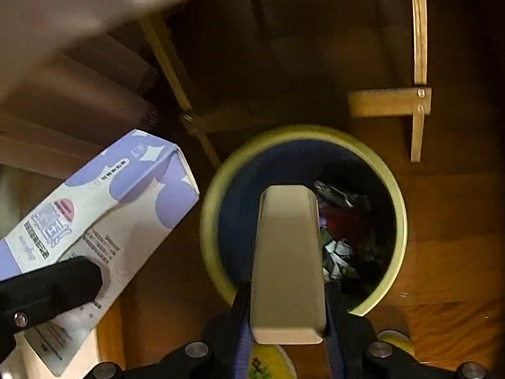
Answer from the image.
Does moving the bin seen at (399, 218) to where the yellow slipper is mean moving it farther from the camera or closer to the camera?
Farther.

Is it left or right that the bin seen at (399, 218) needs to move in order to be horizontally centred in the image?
Left.

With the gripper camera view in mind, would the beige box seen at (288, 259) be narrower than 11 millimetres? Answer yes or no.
No.

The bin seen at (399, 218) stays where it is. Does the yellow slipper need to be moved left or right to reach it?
Right.

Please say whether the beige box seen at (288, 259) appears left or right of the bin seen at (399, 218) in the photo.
Left.

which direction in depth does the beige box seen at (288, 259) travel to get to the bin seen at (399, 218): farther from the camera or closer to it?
Farther.

